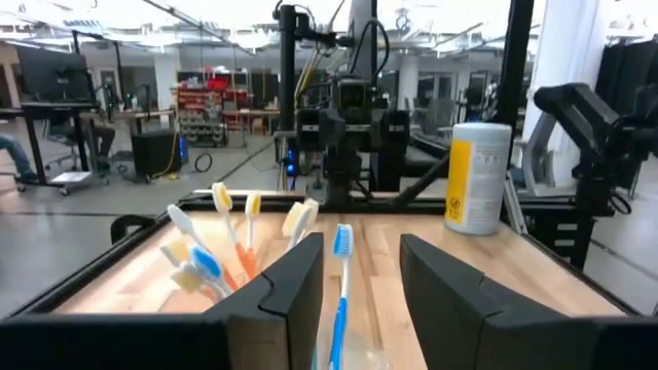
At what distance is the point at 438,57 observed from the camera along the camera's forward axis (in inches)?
149.76

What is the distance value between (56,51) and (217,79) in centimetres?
161.0

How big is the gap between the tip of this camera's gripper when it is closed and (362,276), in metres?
0.321

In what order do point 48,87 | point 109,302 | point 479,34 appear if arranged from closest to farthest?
point 109,302 < point 48,87 < point 479,34

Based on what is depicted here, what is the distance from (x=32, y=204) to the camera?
8.439 ft

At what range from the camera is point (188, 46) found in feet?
14.200

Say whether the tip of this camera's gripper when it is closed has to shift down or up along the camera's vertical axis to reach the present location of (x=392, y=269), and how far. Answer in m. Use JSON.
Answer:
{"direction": "down", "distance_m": 0.088}

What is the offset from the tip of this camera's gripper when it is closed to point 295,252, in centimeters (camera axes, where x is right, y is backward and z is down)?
(-2.0, 1.9, -0.2)

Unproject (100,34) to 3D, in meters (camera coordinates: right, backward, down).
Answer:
(-2.840, -4.035, -1.882)

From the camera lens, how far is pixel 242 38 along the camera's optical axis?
170.94 inches

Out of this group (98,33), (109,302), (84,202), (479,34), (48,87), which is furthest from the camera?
(98,33)

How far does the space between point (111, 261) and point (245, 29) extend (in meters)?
4.482

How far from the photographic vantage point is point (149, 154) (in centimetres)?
322.5

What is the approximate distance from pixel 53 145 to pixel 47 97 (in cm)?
66.4

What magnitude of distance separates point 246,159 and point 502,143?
316.8cm

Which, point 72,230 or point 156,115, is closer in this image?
point 72,230

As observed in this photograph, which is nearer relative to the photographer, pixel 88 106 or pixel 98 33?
pixel 88 106

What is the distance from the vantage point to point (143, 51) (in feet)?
13.877

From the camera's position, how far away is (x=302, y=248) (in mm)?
93

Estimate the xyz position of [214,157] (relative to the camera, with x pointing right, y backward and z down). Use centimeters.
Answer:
(-132.8, -375.6, -34.1)

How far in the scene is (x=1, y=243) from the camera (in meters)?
2.040

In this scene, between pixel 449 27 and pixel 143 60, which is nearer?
pixel 449 27

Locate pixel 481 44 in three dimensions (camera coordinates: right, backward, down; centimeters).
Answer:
(170.1, -375.5, -162.8)

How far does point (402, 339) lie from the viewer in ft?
1.053

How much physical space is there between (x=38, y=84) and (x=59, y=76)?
210mm

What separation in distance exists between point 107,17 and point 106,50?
385 mm

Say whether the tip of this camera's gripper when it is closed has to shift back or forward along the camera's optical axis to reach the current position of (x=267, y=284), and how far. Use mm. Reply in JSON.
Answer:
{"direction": "back", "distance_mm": 39}
